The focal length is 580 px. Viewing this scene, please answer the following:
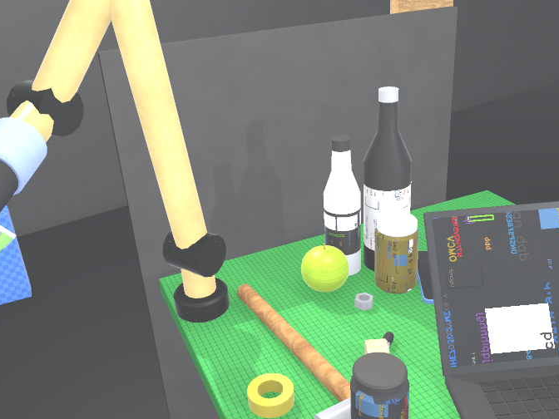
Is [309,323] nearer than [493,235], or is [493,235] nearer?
[493,235]

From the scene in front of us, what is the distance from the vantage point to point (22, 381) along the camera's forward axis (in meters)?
2.080

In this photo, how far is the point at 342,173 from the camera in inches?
35.73

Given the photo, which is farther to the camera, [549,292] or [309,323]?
[309,323]

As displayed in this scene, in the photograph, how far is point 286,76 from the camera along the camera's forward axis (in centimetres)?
112.0

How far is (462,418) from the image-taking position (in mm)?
670

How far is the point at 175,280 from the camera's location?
99.5 centimetres

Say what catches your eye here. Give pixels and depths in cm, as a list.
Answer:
- nut (363, 301): 87.9 cm
- jar (379, 387): 58.6 cm
- bottle (343, 204): 91.5 cm

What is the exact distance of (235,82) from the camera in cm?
108.4

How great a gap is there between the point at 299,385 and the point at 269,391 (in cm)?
3.9

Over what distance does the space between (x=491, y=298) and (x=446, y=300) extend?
0.190ft

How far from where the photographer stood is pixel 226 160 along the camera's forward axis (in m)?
1.135

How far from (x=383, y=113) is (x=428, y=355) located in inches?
14.09

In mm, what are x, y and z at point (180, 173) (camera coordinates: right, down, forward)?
(-133, -48, 781)

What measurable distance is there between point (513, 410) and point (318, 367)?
23.4 cm

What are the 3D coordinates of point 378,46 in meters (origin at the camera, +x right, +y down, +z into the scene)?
(0.200, -0.330, 1.175)

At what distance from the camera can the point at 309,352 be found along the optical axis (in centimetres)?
76.4
